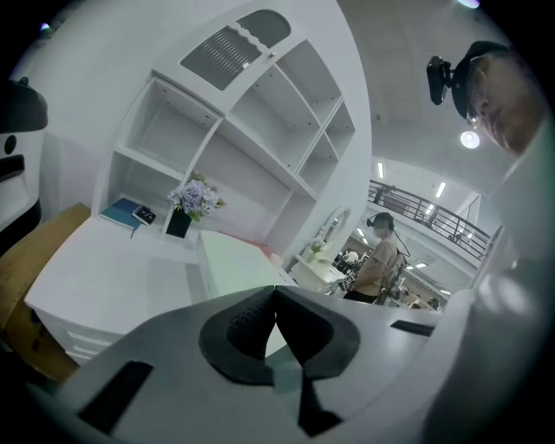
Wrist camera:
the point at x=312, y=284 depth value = 117.7 cm
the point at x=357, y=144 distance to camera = 118.4 cm
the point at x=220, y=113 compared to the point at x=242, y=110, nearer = The point at x=220, y=113
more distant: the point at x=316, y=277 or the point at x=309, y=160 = The point at x=316, y=277
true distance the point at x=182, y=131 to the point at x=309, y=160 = 84.8 cm
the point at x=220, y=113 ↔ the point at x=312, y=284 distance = 139.3 cm
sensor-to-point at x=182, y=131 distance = 44.4 cm
